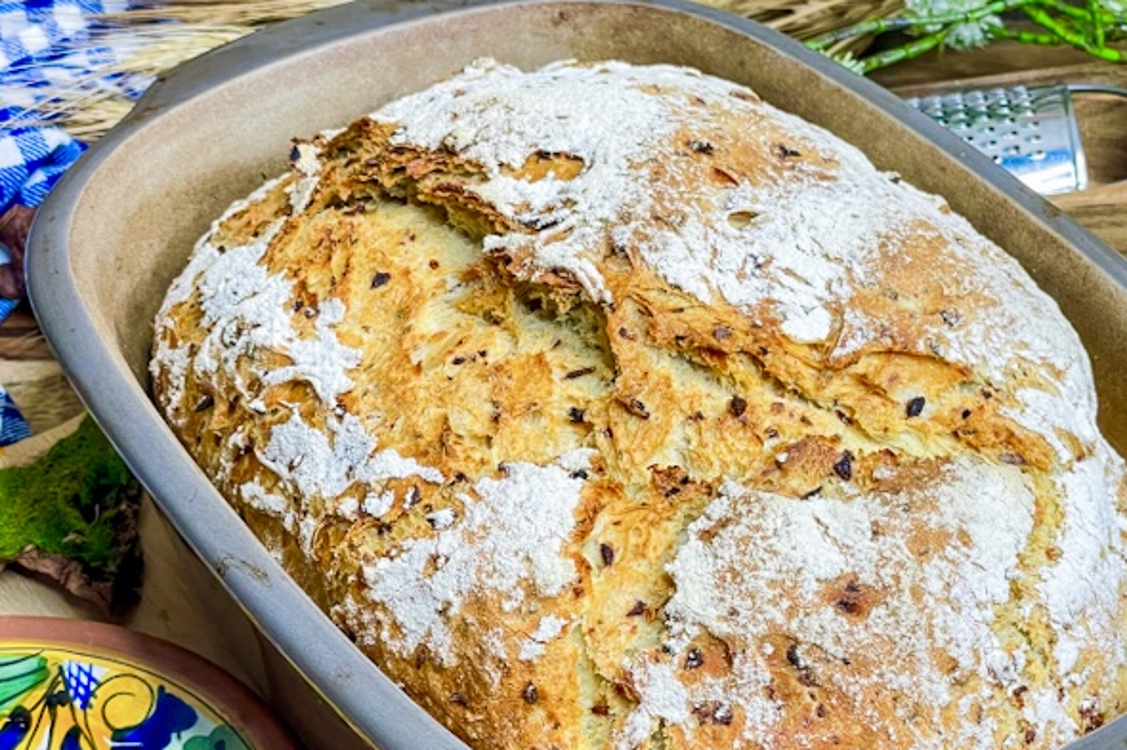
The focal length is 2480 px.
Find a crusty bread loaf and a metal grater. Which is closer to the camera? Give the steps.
Crusty bread loaf: at (667, 453), depth ≈ 59.6 cm
Metal grater: at (1019, 130), depth ≈ 80.4 cm
Depths: 59.6 < 80.4
Answer: crusty bread loaf
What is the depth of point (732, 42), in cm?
74.0
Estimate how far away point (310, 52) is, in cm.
71.9
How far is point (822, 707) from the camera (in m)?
0.556
